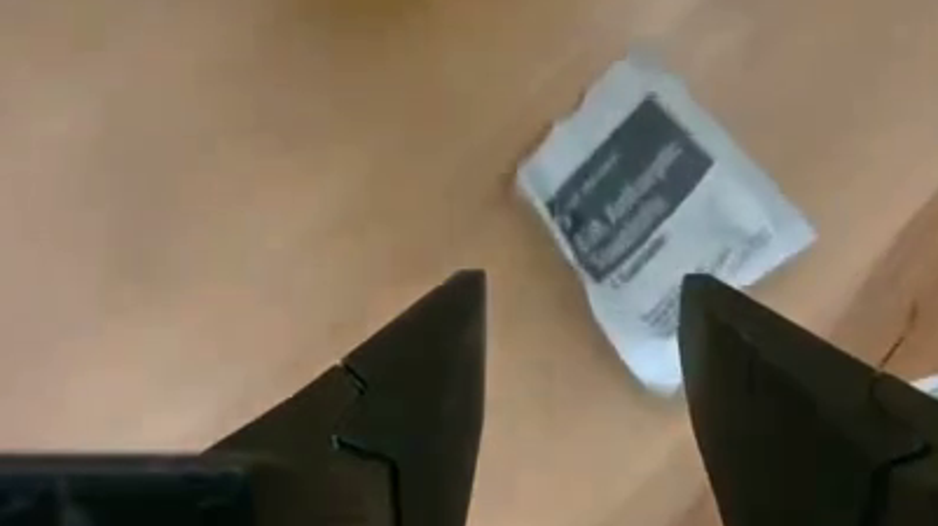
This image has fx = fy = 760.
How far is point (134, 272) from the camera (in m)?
0.140
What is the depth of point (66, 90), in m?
0.136
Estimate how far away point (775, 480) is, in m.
0.076
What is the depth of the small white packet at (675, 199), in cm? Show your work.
Actual size ~ 4.3 cm
Edge pixels: (583, 283), (735, 145)
Size in the image = sqrt((735 - 583)**2 + (283 - 145)**2) = 205 px
Depth = focal length * actual size / size in the image = 760 * 4.3 / 205 = 15.9 cm
